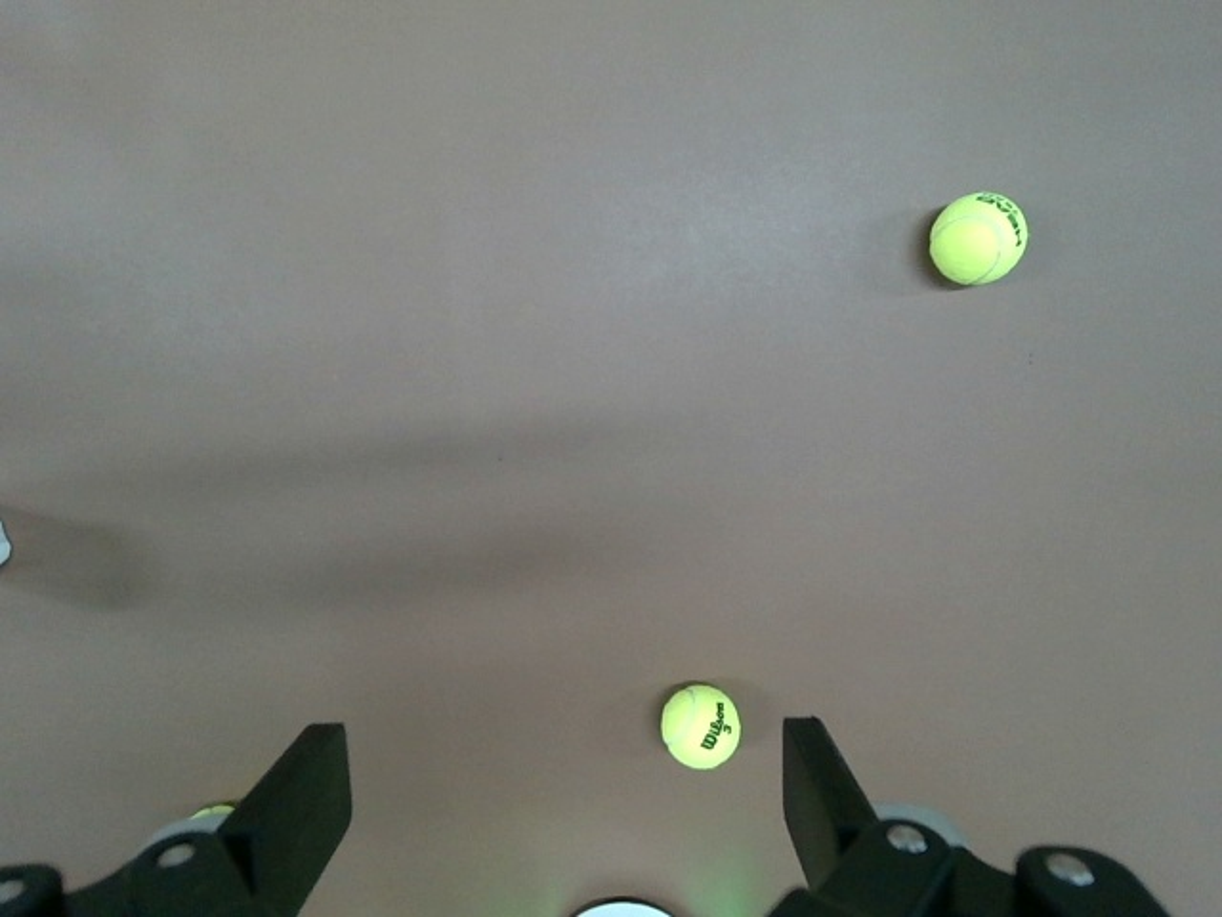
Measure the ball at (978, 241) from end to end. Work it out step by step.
True span ≈ 6.4 cm
Edges: (978, 193), (978, 283)
Apparent span = 283 − 193 = 90 px
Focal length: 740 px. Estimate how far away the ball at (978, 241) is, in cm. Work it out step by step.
Distance = focal length × true span ÷ apparent span = 740 × 6.4 ÷ 90 = 52.6 cm
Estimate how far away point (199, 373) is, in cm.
62.0
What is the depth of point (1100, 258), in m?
0.582
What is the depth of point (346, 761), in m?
0.164
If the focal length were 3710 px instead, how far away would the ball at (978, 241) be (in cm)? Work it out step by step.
Distance = focal length × true span ÷ apparent span = 3710 × 6.4 ÷ 90 = 263.8 cm
